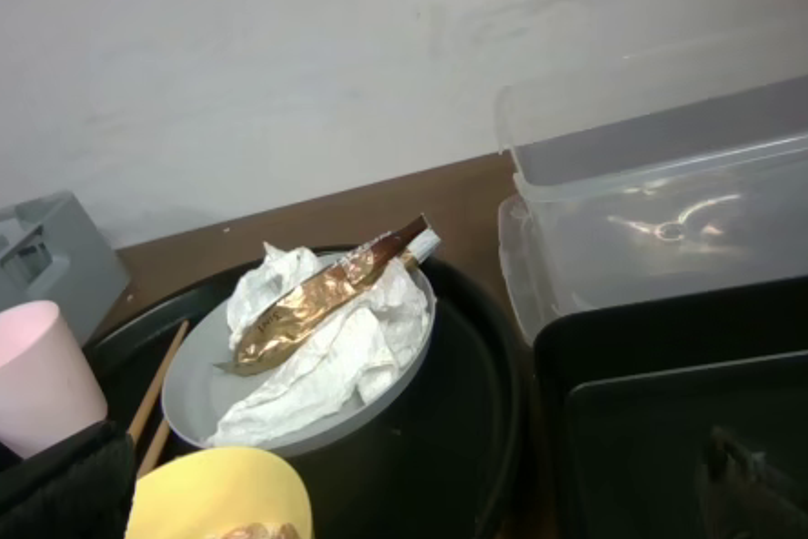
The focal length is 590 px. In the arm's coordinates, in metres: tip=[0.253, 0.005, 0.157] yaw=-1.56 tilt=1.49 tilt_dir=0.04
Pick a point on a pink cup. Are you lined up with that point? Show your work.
Pink cup: pixel (10, 372)
Going straight down, the gripper lands: below the image
Offset right in the image ≈ -0.264 m
Offset up in the image ≈ 0.184 m
Image right, in the arm's axes = (cos(yaw), sin(yaw)) = (cos(-1.56), sin(-1.56)) = (0.011, -1.000)
Image up, in the arm's axes = (-sin(yaw), cos(yaw)) = (1.000, 0.011)
Move = offset right × image right + offset up × image up = -0.264 × (0.011, -1.000) + 0.184 × (1.000, 0.011) = (0.181, 0.266) m
Goal = tip + move = (0.253, 0.005) + (0.181, 0.266) = (0.434, 0.271) m
Distance to move = √(0.181² + 0.266²) = 0.322 m
Lined up (within 0.02 m)? 0.322 ≥ 0.02, so no
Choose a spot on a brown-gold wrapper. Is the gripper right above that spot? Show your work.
Brown-gold wrapper: pixel (293, 317)
Going straight down, the gripper lands: below the image
Offset right in the image ≈ -0.124 m
Offset up in the image ≈ 0.252 m
Image right, in the arm's axes = (cos(yaw), sin(yaw)) = (cos(-1.56), sin(-1.56)) = (0.011, -1.000)
Image up, in the arm's axes = (-sin(yaw), cos(yaw)) = (1.000, 0.011)
Move = offset right × image right + offset up × image up = -0.124 × (0.011, -1.000) + 0.252 × (1.000, 0.011) = (0.251, 0.127) m
Goal = tip + move = (0.253, 0.005) + (0.251, 0.127) = (0.504, 0.132) m
Distance to move = √(0.251² + 0.127²) = 0.281 m
Lined up (within 0.02 m)? 0.281 ≥ 0.02, so no
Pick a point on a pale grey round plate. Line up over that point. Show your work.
Pale grey round plate: pixel (204, 390)
Going straight down, the gripper lands: below the image
Offset right in the image ≈ -0.192 m
Offset up in the image ≈ 0.224 m
Image right, in the arm's axes = (cos(yaw), sin(yaw)) = (cos(-1.56), sin(-1.56)) = (0.011, -1.000)
Image up, in the arm's axes = (-sin(yaw), cos(yaw)) = (1.000, 0.011)
Move = offset right × image right + offset up × image up = -0.192 × (0.011, -1.000) + 0.224 × (1.000, 0.011) = (0.222, 0.194) m
Goal = tip + move = (0.253, 0.005) + (0.222, 0.194) = (0.475, 0.199) m
Distance to move = √(0.222² + 0.194²) = 0.295 m
Lined up already (within 0.02 m)? 0.295 ≥ 0.02, so no
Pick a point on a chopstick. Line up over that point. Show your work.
Chopstick: pixel (148, 399)
Going straight down, the gripper lands: below the image
Offset right in the image ≈ -0.237 m
Offset up in the image ≈ 0.229 m
Image right, in the arm's axes = (cos(yaw), sin(yaw)) = (cos(-1.56), sin(-1.56)) = (0.011, -1.000)
Image up, in the arm's axes = (-sin(yaw), cos(yaw)) = (1.000, 0.011)
Move = offset right × image right + offset up × image up = -0.237 × (0.011, -1.000) + 0.229 × (1.000, 0.011) = (0.226, 0.240) m
Goal = tip + move = (0.253, 0.005) + (0.226, 0.240) = (0.479, 0.245) m
Distance to move = √(0.226² + 0.240²) = 0.330 m
Lined up already (within 0.02 m)? 0.330 ≥ 0.02, so no
